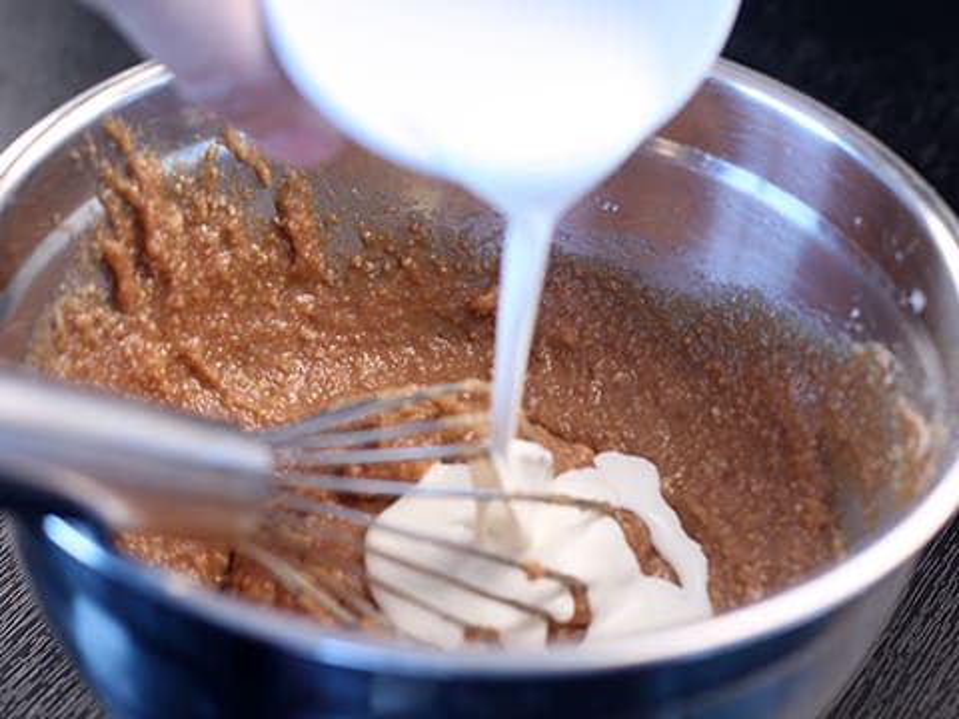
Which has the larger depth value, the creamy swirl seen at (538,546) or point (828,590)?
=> creamy swirl seen at (538,546)
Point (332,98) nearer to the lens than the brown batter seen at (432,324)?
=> Yes.
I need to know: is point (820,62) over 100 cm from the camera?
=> No.
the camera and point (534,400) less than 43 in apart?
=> Yes.
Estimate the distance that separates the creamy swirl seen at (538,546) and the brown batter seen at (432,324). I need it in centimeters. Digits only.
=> 8.4
